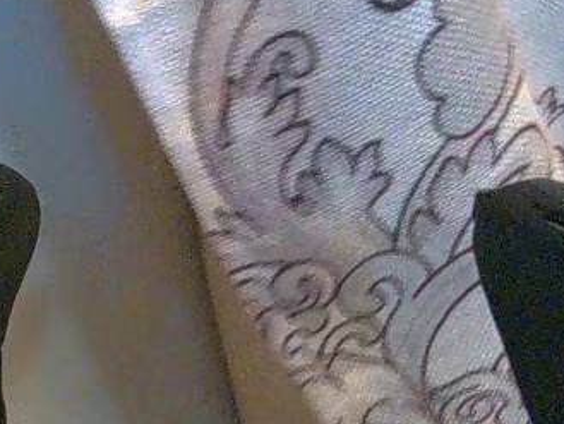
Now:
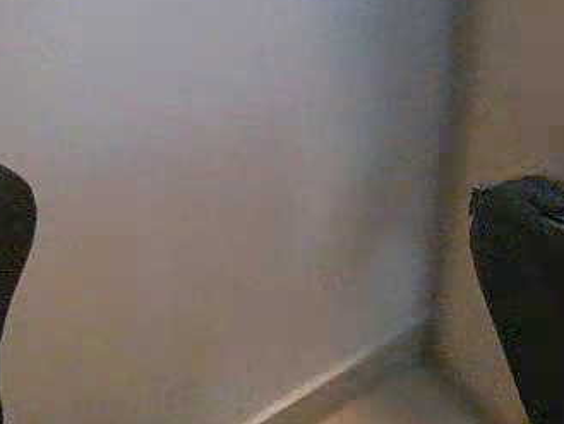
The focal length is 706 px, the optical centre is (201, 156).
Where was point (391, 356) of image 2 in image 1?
out of view
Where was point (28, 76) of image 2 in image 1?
out of view
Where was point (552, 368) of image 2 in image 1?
on the gripper
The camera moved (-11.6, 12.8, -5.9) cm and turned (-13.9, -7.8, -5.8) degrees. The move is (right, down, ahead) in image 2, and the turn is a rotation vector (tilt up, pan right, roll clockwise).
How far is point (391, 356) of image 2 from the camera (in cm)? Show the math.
Same point in image 1: out of view, so can't triangulate
Estimated depth ≈ 86.8 cm
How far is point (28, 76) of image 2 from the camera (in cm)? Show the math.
Same point in image 1: out of view, so can't triangulate
Estimated depth ≈ 40.2 cm
